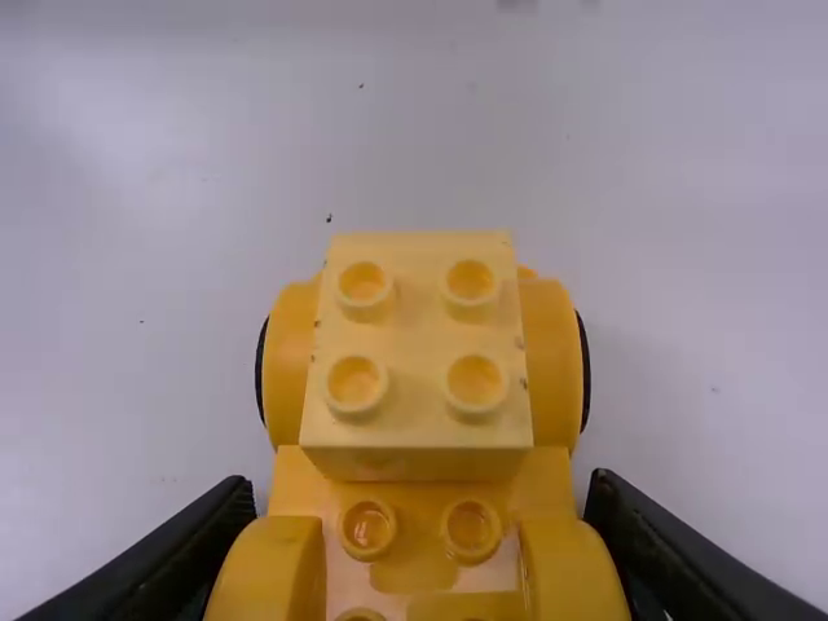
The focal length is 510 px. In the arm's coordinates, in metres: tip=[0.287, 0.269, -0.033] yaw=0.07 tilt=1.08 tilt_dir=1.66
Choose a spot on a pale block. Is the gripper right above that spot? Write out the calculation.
Pale block: pixel (414, 337)
Spot straight below the gripper: (419, 502)
Gap right in the image ≈ 0.000 m
Gap up in the image ≈ 0.015 m
Image right, in the arm's axes = (cos(yaw), sin(yaw)) = (cos(0.07), sin(0.07)) = (0.998, 0.070)
Image up, in the arm's axes = (-sin(yaw), cos(yaw)) = (-0.070, 0.998)
Move = gap right · image right + gap up · image up = 0.000 · (0.998, 0.070) + 0.015 · (-0.070, 0.998) = (-0.001, 0.015) m
Goal = tip + move = (0.287, 0.269) + (-0.001, 0.015) = (0.286, 0.284) m
Length of the move = √((-0.001)² + 0.015²) = 0.015 m
Lined up (within 0.02 m)? 0.015 < 0.02, so yes
